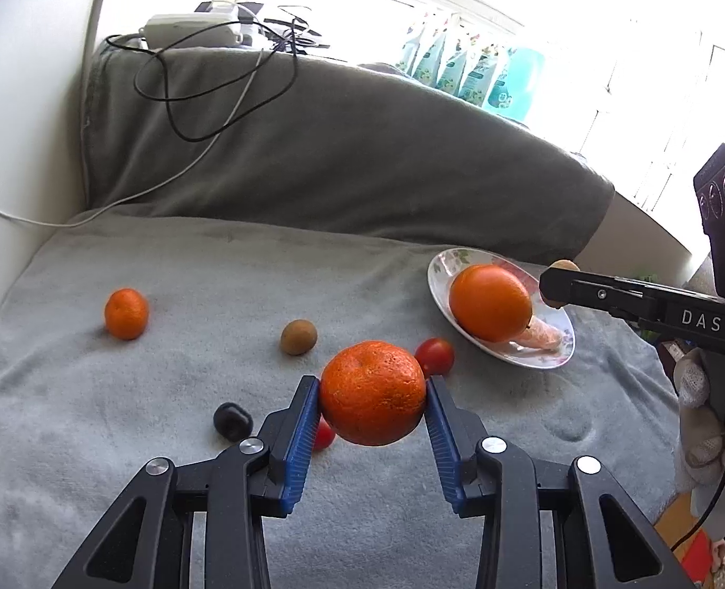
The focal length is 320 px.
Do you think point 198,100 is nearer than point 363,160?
Yes

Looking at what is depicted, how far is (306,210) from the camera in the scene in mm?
383

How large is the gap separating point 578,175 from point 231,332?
20.66 inches

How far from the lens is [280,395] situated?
0.661 feet

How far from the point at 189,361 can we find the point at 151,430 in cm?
5.8

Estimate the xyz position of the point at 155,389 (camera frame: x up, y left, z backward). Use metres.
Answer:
(-0.060, 0.135, -0.172)

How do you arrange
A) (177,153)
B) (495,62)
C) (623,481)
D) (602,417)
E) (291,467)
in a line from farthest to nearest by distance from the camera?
(495,62) > (177,153) > (602,417) > (623,481) > (291,467)

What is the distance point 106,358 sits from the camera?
0.172 m

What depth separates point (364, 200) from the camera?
392mm

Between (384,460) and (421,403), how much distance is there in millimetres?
98

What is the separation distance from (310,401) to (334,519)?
0.312 feet

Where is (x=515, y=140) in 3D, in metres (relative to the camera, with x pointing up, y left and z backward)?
(0.209, -0.204, -0.367)

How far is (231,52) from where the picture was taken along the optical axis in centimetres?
25.1

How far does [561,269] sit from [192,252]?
0.301 meters

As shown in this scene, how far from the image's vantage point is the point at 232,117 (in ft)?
0.961

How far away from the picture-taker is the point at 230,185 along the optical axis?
33.6cm

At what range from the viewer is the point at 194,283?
25.2 cm

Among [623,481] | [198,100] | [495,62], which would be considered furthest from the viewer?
[495,62]

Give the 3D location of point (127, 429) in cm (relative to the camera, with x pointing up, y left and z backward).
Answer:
(-8.0, 14.2, -14.4)

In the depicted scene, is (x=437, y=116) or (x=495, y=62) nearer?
(x=437, y=116)

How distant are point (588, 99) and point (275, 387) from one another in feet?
5.426

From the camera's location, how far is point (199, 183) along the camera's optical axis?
0.331 metres

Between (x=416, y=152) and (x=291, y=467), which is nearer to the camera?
(x=291, y=467)
